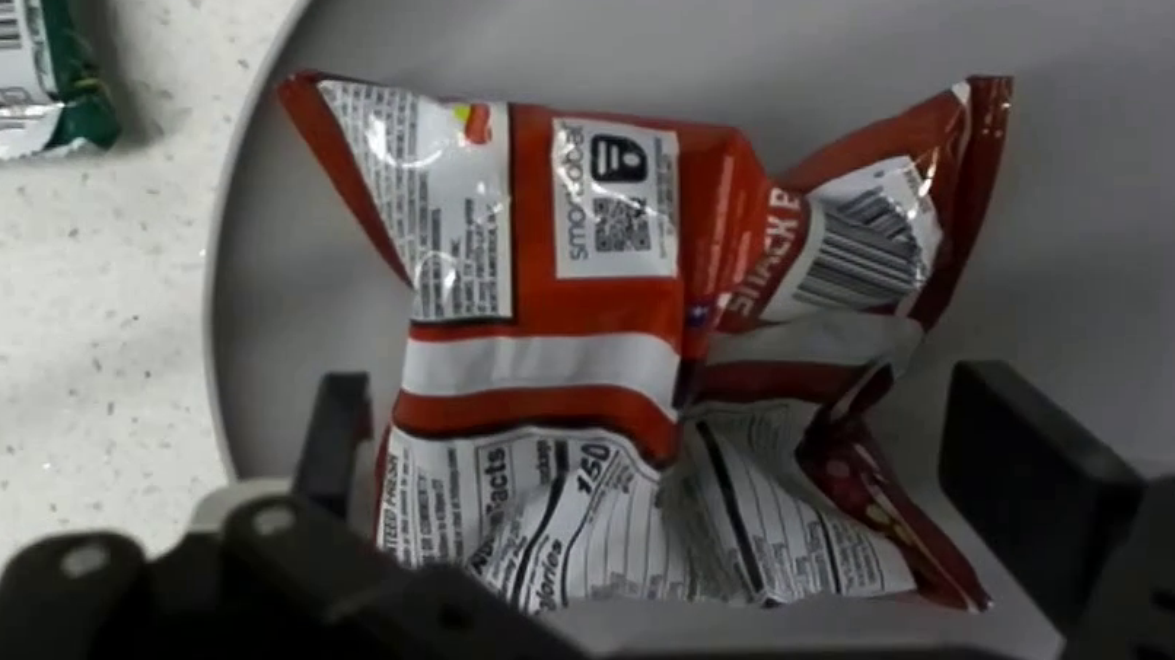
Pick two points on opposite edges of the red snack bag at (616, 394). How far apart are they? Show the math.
Real span ≈ 8.9 cm
Opposite edges: (603, 595), (634, 118)
Apparent span = √((634 - 603)² + (595 - 118)²) = 478 px
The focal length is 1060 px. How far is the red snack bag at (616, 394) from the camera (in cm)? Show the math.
Distance from the camera = focal length × real span / apparent span = 1060 × 8.9 / 478 = 19.7 cm
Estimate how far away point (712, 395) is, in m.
0.215
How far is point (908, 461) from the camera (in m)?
0.267
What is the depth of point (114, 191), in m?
0.243
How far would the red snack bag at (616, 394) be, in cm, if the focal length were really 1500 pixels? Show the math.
Distance from the camera = focal length × real span / apparent span = 1500 × 8.9 / 478 = 27.9 cm
